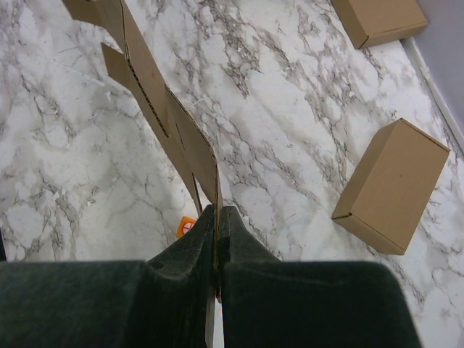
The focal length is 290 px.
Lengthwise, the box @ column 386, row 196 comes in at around 18.8cm.
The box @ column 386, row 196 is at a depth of 39.5cm.
